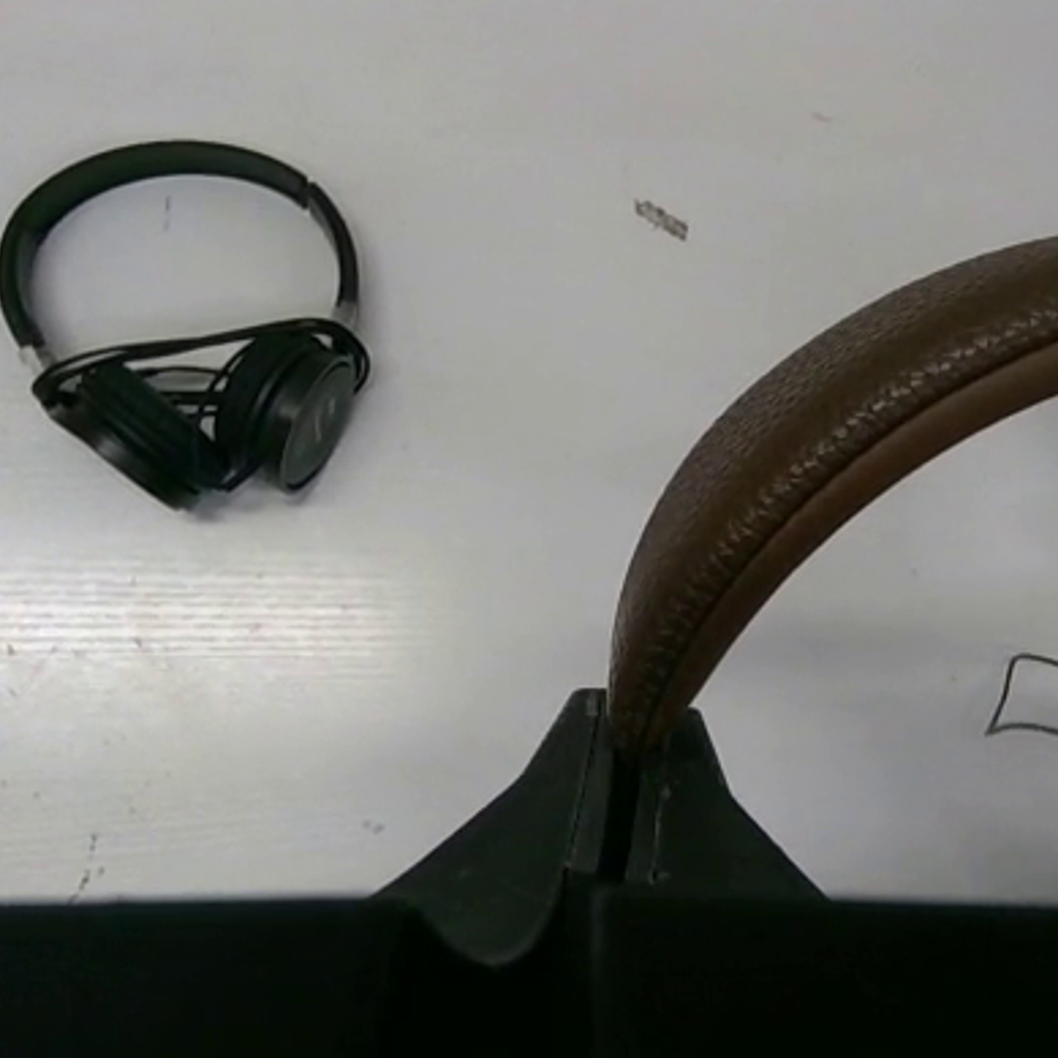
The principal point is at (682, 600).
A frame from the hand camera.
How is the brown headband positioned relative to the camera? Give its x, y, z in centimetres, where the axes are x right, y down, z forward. (3.3, -2.7, 10.4)
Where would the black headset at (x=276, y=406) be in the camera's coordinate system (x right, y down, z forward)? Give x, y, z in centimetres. (-16.6, -7.9, 43.6)
